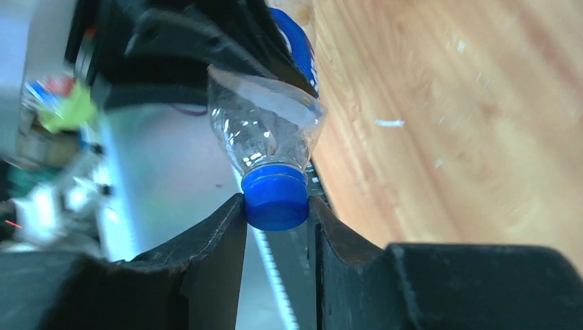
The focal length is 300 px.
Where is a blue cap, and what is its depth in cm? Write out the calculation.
Pixel: (273, 183)
Edge pixels: (271, 164), (280, 230)
Span in pixels = √((280 - 271)² + (230 - 164)²) = 67 px
Actual span ≈ 3.0 cm
Depth = focal length · actual span / span in pixels = 300 · 3.0 / 67 = 13.4 cm
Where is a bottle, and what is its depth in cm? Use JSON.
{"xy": [268, 117], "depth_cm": 14.2}
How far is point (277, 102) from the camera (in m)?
0.145
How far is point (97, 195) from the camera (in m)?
0.689
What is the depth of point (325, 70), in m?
0.399
